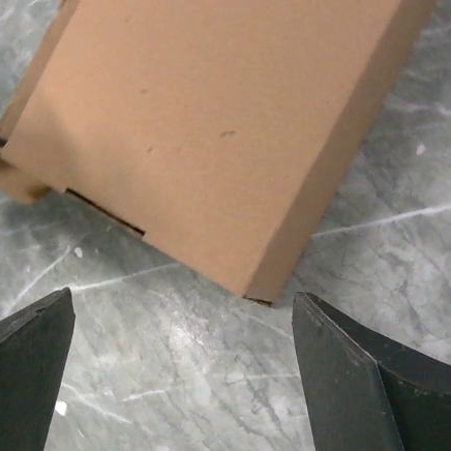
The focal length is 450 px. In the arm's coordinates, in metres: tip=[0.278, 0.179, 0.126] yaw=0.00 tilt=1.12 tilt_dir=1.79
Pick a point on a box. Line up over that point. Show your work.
Box: pixel (193, 114)
Where the gripper would land: (275, 318)
Offset right in the picture ~ -0.022 m
Offset up in the picture ~ 0.099 m
Picture right, in the arm's axes = (cos(yaw), sin(yaw)) = (cos(0.00), sin(0.00)) = (1.000, 0.000)
Picture up, in the arm's axes = (-sin(yaw), cos(yaw)) = (0.000, 1.000)
Move = offset right * picture right + offset up * picture up = -0.022 * (1.000, 0.000) + 0.099 * (0.000, 1.000) = (-0.022, 0.099) m
Goal = tip + move = (0.278, 0.179) + (-0.022, 0.099) = (0.256, 0.278) m
Length of the move = sqrt((-0.022)**2 + 0.099**2) = 0.101 m
Lined up before the move (within 0.02 m)? 0.101 >= 0.02, so no
